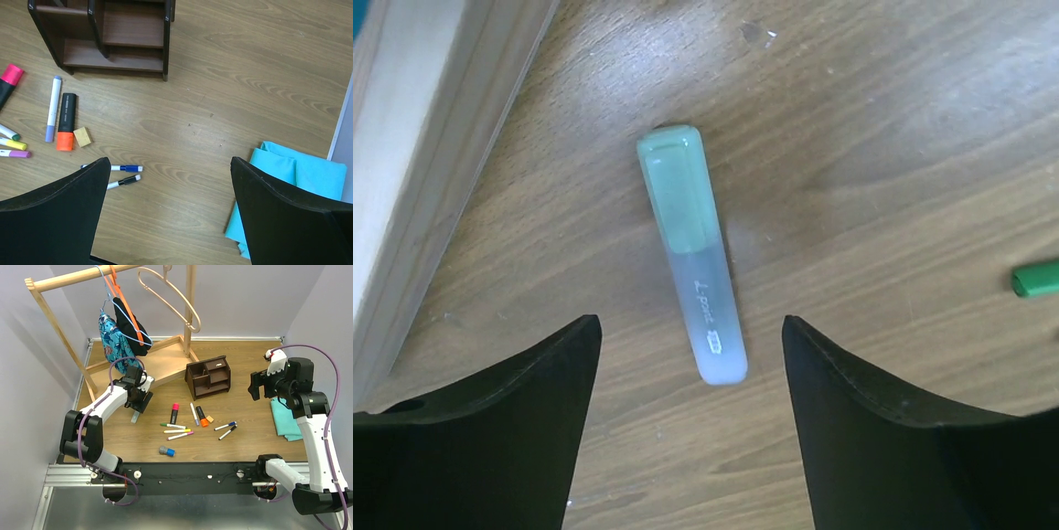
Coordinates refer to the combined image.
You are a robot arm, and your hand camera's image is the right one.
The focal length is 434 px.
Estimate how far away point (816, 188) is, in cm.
16.7
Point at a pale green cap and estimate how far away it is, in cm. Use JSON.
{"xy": [680, 193], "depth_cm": 15.5}
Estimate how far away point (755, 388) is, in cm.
22.1
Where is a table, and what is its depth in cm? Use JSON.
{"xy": [905, 166], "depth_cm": 15.9}
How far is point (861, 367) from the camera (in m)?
0.096
